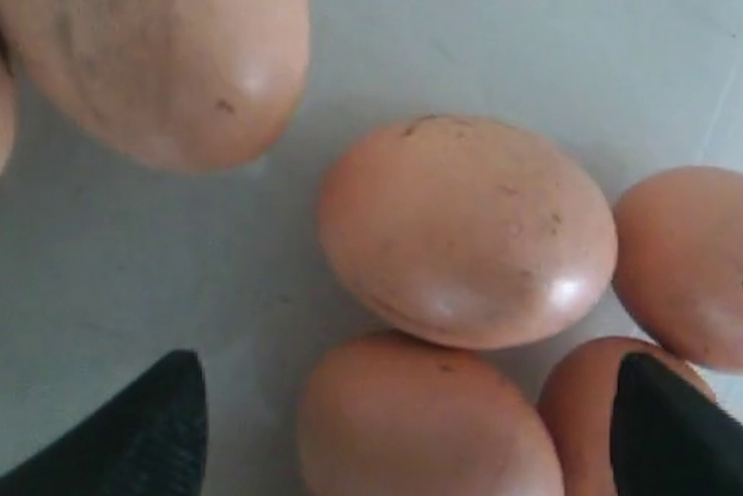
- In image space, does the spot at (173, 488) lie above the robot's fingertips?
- No.
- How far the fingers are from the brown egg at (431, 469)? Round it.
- Approx. 1 cm.
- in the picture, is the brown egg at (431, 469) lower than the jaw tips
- Yes.
